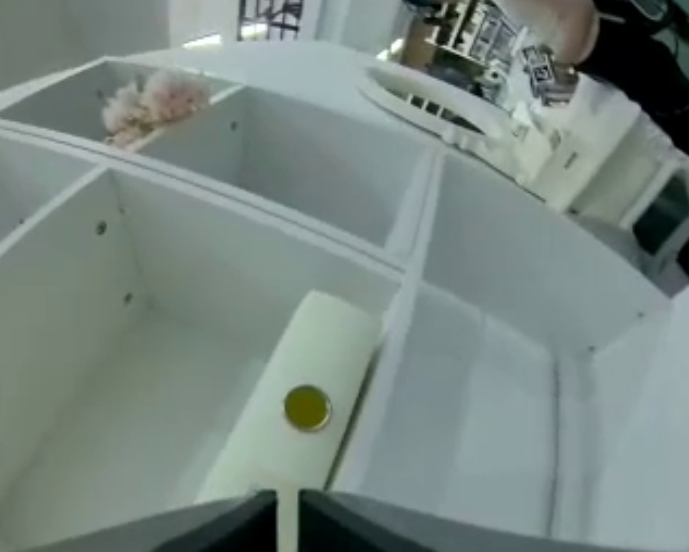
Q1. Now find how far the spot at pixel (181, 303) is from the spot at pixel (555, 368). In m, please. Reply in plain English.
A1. The distance separating the spot at pixel (555, 368) and the spot at pixel (181, 303) is roughly 0.717m.

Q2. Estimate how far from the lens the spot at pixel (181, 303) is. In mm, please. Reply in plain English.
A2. The range from the camera to the spot at pixel (181, 303) is 409mm.

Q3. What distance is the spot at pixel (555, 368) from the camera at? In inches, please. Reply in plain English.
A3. Along the camera's viewing axis, the spot at pixel (555, 368) is 24.8in out.

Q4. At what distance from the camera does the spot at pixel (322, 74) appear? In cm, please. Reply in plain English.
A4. Measured from the camera, the spot at pixel (322, 74) is 140.7cm away.

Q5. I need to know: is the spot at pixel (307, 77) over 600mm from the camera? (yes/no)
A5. Yes.

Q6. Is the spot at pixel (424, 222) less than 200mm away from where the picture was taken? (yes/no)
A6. No.

